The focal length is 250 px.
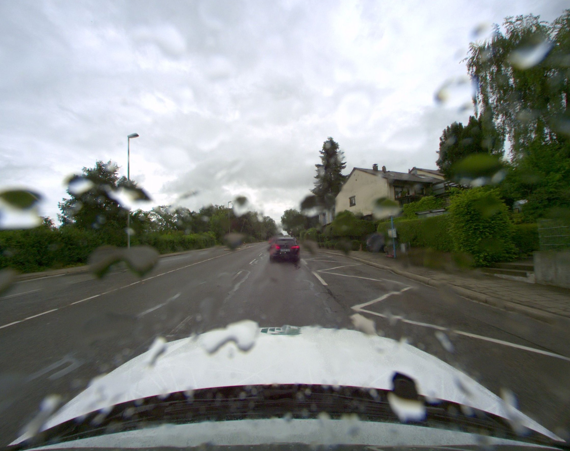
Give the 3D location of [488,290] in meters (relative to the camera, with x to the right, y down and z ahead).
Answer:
(4.84, 1.54, 5.99)

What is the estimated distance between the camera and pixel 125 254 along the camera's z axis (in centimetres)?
2135

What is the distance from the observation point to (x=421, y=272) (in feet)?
28.9

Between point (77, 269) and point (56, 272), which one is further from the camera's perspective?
point (77, 269)

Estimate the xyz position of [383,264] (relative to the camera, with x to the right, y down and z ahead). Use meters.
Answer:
(4.54, 1.79, 11.56)

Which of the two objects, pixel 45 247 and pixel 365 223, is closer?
pixel 45 247

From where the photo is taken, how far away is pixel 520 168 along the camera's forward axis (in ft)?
39.2

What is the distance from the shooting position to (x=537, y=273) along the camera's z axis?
6474 mm

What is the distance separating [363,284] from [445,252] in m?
4.93

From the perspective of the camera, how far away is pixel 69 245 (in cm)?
1572

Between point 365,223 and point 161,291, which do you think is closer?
point 161,291

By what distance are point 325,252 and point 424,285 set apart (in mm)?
14236

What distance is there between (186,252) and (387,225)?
24.4 m

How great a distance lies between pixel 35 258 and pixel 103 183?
719 cm

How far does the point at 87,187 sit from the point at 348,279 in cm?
2070

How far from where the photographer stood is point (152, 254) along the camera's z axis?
25.4 metres

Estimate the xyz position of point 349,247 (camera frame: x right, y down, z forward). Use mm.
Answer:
(6124, 2083, 23916)

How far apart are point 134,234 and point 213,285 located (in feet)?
72.9

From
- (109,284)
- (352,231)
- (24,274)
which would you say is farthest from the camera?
(352,231)

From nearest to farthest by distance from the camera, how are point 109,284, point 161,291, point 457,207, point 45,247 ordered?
point 161,291 → point 109,284 → point 457,207 → point 45,247

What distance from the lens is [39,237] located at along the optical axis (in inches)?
551

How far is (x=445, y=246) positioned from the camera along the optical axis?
10001mm

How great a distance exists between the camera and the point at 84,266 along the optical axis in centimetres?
1594
